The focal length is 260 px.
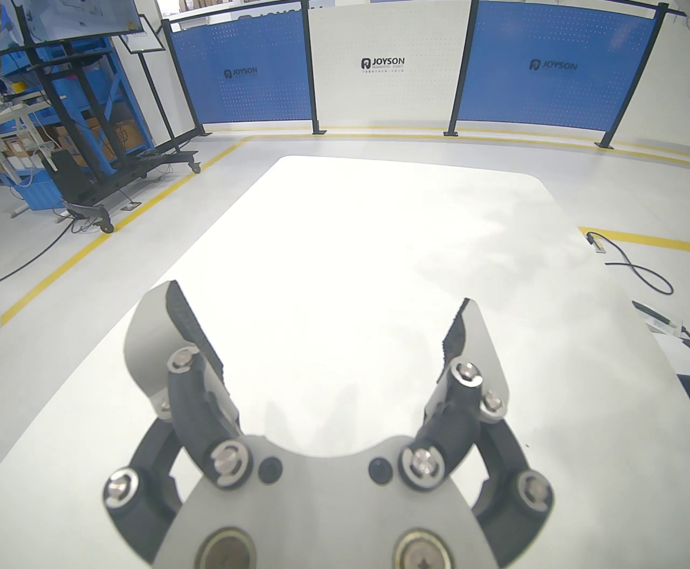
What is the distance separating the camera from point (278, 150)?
2.591m

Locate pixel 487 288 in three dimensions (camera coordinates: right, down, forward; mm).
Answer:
(193, -1, 311)

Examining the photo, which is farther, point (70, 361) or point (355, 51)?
point (355, 51)

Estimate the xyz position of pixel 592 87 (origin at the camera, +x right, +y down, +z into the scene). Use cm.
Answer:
(236.1, -181.9, 203.3)

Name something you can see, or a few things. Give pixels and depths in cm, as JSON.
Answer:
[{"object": "wheeled screen stand", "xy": [81, 106], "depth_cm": 182.3}]

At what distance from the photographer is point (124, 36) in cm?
180.0

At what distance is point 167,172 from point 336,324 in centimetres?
282.6

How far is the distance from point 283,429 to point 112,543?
0.440 feet

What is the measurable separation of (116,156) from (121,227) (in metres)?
0.813

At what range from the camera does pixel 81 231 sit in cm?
169.0

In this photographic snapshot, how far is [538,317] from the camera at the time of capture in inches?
10.97

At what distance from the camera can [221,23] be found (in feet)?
7.681

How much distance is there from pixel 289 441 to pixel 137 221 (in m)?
2.098

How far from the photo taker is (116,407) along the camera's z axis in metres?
0.218

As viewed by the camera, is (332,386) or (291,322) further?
(291,322)

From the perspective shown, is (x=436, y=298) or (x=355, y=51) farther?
(x=355, y=51)

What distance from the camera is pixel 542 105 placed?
7.427 ft

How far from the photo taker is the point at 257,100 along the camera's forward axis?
9.166 feet
